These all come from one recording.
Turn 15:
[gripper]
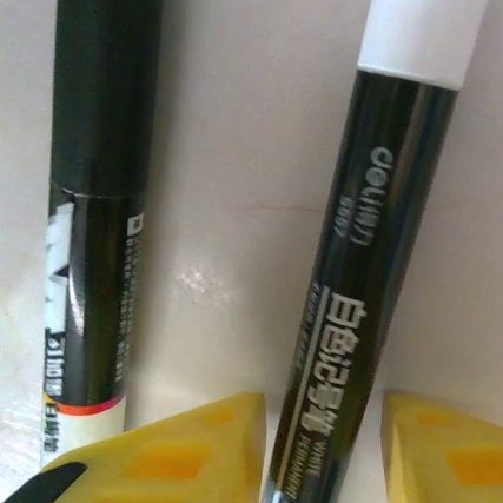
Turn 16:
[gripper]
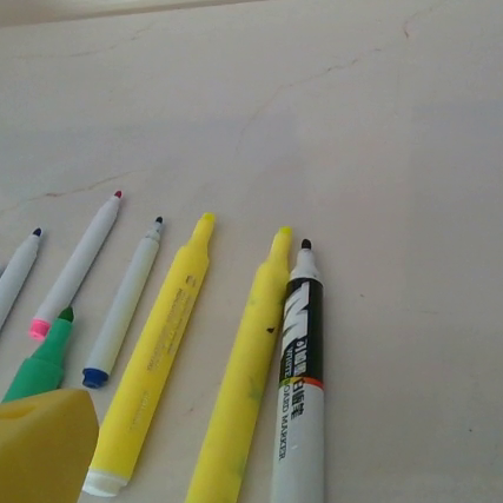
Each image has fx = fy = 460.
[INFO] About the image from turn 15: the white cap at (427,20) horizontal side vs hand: right
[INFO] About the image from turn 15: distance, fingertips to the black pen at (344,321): 1.3in
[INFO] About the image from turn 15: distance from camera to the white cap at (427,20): 2.3in
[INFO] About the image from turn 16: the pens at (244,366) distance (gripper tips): 2.9in
